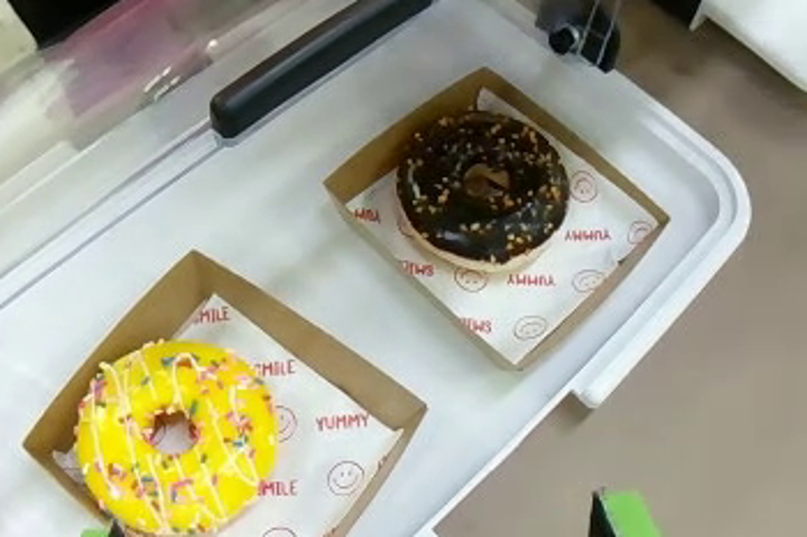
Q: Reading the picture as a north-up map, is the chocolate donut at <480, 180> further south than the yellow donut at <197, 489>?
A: No.
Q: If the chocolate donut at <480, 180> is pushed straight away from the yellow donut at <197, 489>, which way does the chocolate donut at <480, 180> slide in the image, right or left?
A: Right.
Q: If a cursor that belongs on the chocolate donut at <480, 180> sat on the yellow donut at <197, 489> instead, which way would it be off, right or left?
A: Left.
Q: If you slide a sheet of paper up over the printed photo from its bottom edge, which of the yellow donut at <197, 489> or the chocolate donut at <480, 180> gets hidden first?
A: The yellow donut.
